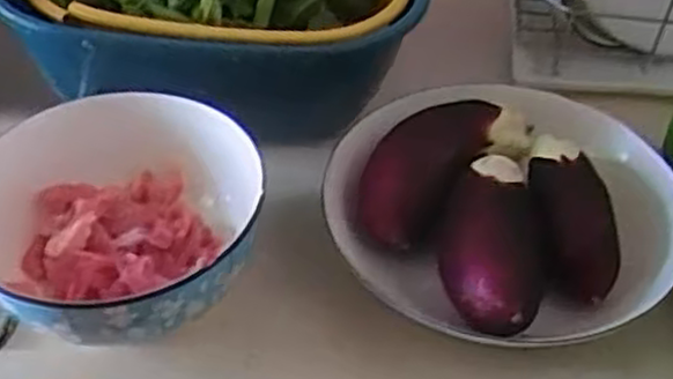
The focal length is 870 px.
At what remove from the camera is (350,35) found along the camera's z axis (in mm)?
450

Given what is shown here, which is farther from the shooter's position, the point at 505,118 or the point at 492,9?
the point at 492,9

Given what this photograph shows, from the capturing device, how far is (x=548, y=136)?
0.475 meters

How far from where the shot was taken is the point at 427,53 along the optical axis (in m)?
0.684

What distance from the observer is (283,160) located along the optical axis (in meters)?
0.514

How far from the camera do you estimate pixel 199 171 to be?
17.56 inches

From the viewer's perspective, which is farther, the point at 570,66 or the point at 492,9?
the point at 492,9

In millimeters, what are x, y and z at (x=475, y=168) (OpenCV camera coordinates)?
(71, -11, 445)

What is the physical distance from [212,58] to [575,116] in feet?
0.660

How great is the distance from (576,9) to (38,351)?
0.356 metres

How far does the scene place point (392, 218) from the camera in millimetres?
433

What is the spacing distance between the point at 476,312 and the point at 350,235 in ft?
0.257

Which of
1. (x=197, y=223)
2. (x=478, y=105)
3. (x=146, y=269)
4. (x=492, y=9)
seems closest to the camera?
(x=146, y=269)

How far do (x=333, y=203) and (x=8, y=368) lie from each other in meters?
0.169

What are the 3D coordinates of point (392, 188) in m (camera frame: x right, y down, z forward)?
(0.028, 0.000, 0.438)

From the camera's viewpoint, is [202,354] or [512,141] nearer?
[202,354]

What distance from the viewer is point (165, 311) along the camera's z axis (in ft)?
1.193

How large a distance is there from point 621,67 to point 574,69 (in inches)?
1.28

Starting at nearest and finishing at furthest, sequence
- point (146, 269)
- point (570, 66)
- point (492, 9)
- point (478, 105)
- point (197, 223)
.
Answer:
point (146, 269) → point (197, 223) → point (478, 105) → point (570, 66) → point (492, 9)

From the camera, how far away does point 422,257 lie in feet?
1.417

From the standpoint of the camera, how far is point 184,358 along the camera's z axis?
0.414 meters

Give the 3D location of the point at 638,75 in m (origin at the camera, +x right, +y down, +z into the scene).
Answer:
(0.200, -0.075, 0.572)

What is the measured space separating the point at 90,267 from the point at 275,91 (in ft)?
0.463
